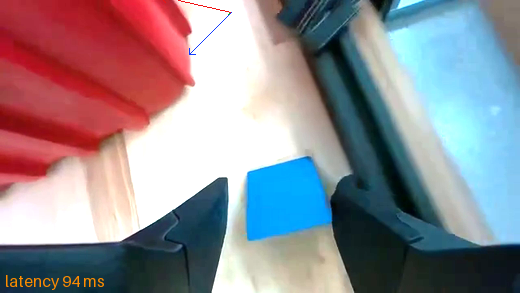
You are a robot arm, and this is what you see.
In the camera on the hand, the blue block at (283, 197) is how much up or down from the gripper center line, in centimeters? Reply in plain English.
Looks like 0.3cm down.
